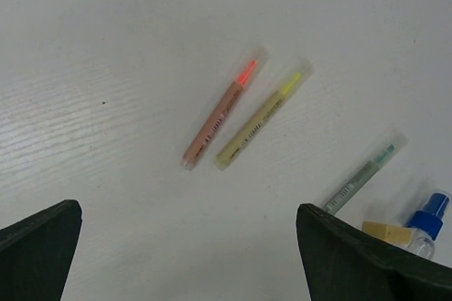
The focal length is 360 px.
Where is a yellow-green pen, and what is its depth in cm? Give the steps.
Position in the image: (260, 116)
Edge pixels: (216, 166), (309, 63)
Size in pixels = √((309 − 216)² + (166 − 63)²) = 139 px
Real size ≈ 12.1 cm
Distance = focal length × real size ÷ size in pixels = 360 × 12.1 ÷ 139 = 31.3 cm
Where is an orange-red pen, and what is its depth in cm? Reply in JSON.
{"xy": [220, 112], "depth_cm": 28.9}
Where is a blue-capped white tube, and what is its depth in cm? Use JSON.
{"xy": [427, 218], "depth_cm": 29.3}
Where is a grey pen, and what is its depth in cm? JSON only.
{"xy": [356, 179], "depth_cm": 30.4}
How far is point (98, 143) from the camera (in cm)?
28.1
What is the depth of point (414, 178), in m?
0.317
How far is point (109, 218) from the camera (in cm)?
27.8
